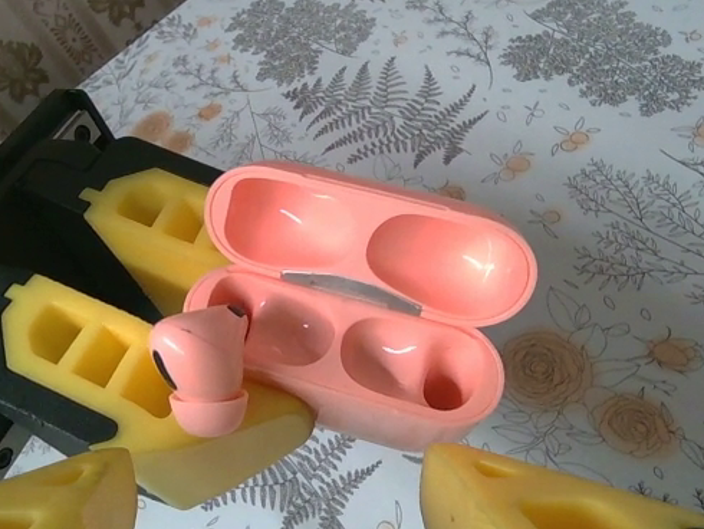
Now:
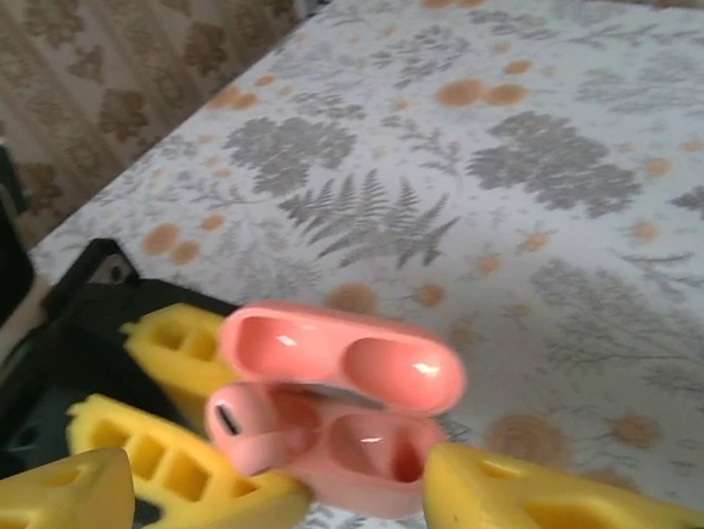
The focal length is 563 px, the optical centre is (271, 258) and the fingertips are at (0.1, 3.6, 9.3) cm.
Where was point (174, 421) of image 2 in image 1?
[139, 315]
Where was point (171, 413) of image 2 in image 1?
[140, 305]
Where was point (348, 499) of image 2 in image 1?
[363, 424]
